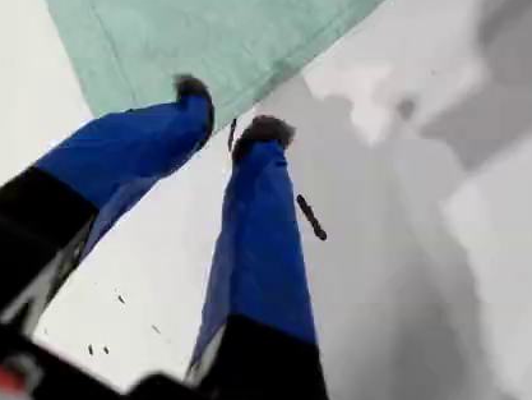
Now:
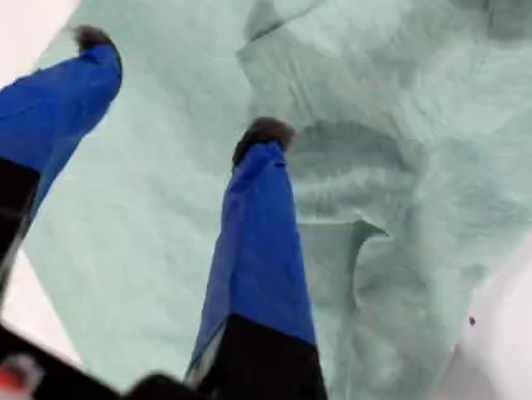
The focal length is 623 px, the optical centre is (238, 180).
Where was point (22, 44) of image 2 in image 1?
out of view
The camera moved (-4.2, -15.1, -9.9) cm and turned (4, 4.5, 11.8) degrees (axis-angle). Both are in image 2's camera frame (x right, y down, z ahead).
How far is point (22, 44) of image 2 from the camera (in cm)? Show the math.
Same point in image 1: out of view, so can't triangulate
Estimated depth ≈ 35.9 cm
